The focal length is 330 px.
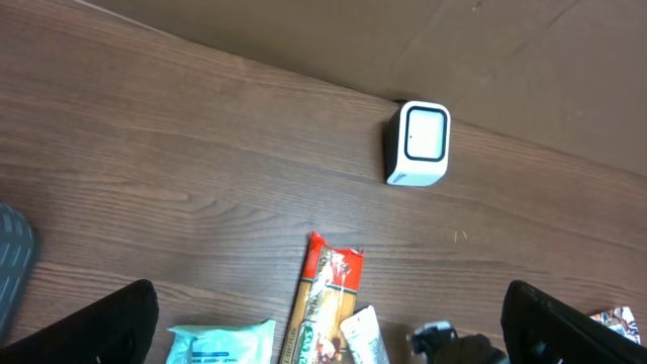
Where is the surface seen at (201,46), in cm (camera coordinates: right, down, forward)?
(-21.0, -23.2, 55.2)

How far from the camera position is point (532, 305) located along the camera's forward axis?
0.253ft

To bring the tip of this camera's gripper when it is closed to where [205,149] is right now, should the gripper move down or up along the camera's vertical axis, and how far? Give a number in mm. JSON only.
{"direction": "up", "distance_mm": 86}

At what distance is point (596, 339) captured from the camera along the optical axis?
0.062 m

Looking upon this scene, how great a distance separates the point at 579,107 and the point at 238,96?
575mm

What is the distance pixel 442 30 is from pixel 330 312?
16.40 inches

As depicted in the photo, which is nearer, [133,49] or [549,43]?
[549,43]

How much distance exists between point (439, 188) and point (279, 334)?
1.180 feet

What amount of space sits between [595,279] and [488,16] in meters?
0.538

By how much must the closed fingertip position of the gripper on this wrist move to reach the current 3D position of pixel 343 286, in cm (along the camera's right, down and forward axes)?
(2.5, 11.1, 36.3)

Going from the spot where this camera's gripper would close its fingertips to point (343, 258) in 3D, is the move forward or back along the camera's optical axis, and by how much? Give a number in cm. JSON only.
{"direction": "forward", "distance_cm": 37.3}

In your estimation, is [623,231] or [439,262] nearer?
[439,262]

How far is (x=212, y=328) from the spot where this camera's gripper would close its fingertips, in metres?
0.388

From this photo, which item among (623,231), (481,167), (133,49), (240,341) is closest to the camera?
(240,341)

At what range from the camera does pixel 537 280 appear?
0.584 m

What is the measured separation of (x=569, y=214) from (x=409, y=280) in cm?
38.4

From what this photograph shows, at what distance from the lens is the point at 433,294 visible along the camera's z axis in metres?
0.526

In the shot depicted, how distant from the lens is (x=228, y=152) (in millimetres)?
511

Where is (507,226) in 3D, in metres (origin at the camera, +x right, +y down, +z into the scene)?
(0.335, 0.081, 0.602)

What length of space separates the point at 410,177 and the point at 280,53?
0.299 metres

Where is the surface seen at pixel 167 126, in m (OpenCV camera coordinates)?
(-0.242, -0.086, 0.498)

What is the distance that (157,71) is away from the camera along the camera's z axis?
0.520 m

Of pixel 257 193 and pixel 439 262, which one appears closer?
pixel 257 193

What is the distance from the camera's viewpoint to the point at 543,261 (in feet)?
1.965

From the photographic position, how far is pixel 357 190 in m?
0.546

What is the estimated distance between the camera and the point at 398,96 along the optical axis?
23.92 inches

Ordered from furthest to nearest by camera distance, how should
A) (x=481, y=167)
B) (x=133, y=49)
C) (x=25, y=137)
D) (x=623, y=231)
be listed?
(x=623, y=231), (x=481, y=167), (x=133, y=49), (x=25, y=137)
